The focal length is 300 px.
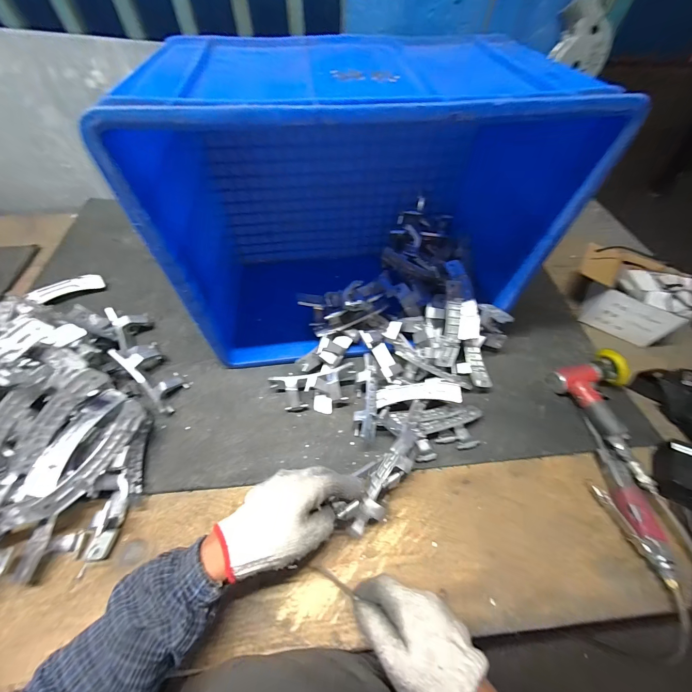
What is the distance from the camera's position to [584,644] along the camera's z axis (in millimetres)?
856

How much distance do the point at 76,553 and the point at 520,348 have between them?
79.9 cm

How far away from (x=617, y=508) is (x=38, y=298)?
3.600ft

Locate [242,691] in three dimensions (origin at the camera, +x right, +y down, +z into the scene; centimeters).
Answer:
(-9.7, 32.5, 27.9)

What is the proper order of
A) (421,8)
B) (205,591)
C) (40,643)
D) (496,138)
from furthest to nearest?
(421,8), (496,138), (40,643), (205,591)

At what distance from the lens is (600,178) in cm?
34.1

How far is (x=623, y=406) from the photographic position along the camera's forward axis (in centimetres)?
56.3

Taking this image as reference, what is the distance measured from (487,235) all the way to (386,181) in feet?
0.749

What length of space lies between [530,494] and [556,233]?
15.33 inches

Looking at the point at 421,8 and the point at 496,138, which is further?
the point at 421,8

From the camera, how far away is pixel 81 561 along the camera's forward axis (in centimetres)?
39.7

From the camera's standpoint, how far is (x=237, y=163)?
522mm

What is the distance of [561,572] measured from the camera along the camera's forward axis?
40.0 cm

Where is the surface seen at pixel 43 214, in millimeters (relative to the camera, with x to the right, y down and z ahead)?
(-836, -364, 818)

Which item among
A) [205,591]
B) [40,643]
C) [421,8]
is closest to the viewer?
[205,591]

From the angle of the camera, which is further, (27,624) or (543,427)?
(543,427)

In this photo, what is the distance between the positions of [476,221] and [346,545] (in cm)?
61.0

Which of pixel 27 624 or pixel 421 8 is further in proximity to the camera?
pixel 421 8

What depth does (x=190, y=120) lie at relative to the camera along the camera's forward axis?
9.63 inches

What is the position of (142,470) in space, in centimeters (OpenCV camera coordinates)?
(-31.0, 18.9, 45.0)

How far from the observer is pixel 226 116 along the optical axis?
24.8cm

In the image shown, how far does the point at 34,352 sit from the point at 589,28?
49.63 inches

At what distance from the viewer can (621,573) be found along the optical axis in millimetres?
397
